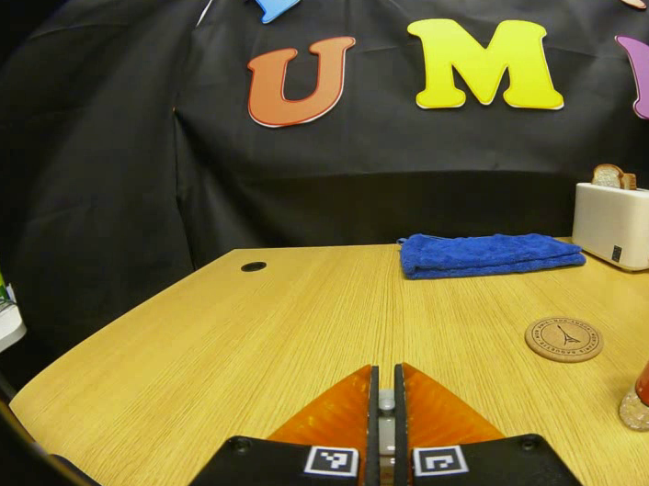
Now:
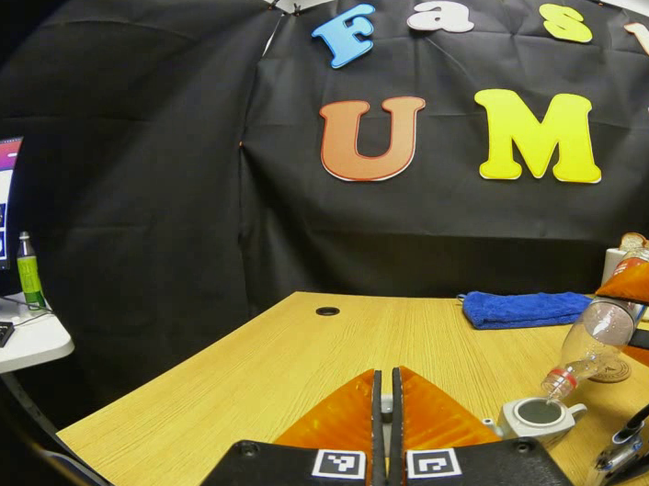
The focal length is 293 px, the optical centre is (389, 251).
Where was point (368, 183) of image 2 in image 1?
[295, 126]
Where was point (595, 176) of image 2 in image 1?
[555, 102]
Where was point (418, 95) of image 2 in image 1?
[348, 34]
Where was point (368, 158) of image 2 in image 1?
[295, 101]
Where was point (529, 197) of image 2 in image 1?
[478, 126]
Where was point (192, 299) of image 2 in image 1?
[139, 270]
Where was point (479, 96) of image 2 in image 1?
[413, 26]
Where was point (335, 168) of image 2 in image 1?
[261, 116]
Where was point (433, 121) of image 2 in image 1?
[364, 57]
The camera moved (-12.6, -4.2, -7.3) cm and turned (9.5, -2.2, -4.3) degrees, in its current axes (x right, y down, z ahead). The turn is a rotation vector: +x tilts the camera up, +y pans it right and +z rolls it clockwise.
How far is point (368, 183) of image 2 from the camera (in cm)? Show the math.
Same point in image 1: (295, 126)
Lens distortion: too large to triangulate
Depth by eye ≈ 78.1 cm
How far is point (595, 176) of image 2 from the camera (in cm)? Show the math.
Same point in image 1: (555, 102)
Lens distortion: too large to triangulate
Depth by eye ≈ 63.7 cm
